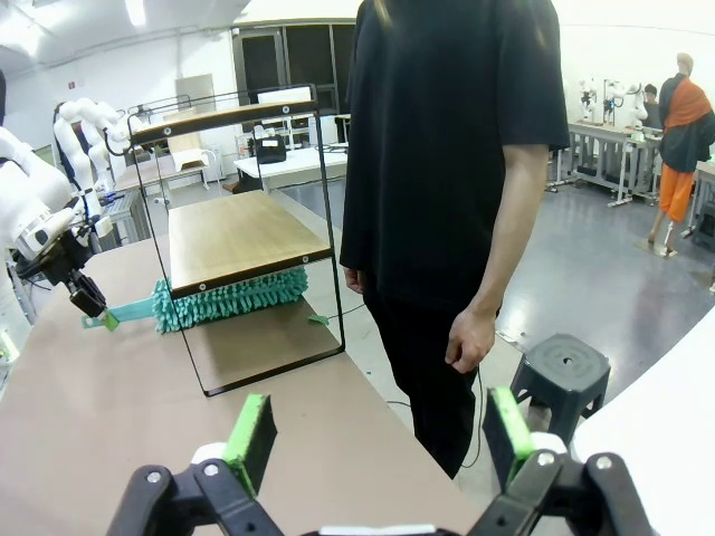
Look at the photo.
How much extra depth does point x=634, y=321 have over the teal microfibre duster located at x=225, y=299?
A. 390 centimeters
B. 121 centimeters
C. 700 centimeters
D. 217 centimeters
B
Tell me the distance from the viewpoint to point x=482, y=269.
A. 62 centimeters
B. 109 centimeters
A
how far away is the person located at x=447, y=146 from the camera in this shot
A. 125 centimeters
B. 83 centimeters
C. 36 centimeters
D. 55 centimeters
D
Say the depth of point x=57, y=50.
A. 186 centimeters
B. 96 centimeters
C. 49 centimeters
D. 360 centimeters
D
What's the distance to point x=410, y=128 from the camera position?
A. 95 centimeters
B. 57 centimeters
B
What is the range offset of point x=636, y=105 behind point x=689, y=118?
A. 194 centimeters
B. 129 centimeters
B
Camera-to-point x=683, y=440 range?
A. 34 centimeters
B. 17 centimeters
A
